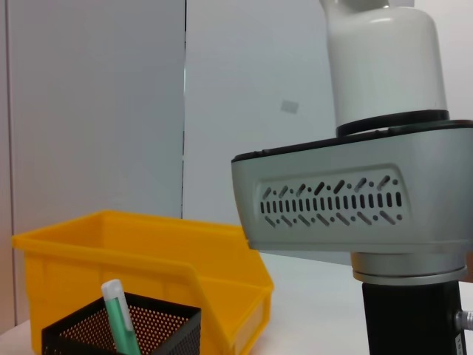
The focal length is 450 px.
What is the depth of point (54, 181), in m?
0.546
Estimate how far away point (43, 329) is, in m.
0.268
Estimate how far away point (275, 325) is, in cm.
53.6
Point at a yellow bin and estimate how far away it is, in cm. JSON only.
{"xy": [191, 279], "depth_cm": 36.4}
